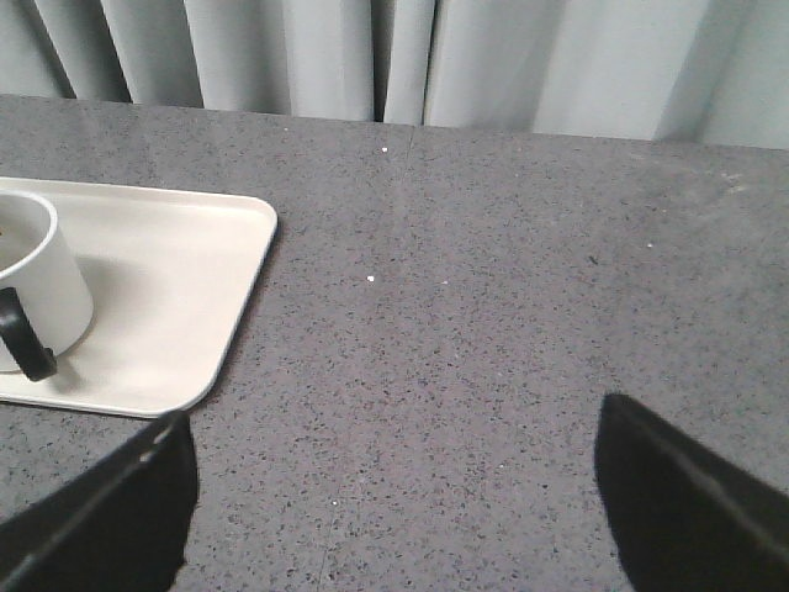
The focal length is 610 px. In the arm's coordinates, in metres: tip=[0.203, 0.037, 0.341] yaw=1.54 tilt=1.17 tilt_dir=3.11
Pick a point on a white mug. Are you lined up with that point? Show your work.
White mug: at (44, 295)
Spot straight below the gripper: below the picture
Gap right in the picture ≈ -0.228 m
Gap up in the picture ≈ 0.214 m
Picture right, in the arm's axes = (cos(yaw), sin(yaw)) = (cos(1.54), sin(1.54)) = (0.031, 1.000)
Picture up, in the arm's axes = (-sin(yaw), cos(yaw)) = (-1.000, 0.031)
Move = gap right × picture right + gap up × picture up = -0.228 × (0.031, 1.000) + 0.214 × (-1.000, 0.031) = (-0.221, -0.221) m
Target = tip + move = (0.203, 0.037) + (-0.221, -0.221) = (-0.018, -0.184) m
Length of the move = √((-0.221)² + (-0.221)²) = 0.313 m
Lined up (within 0.02 m)? 0.313 ≥ 0.02, so no
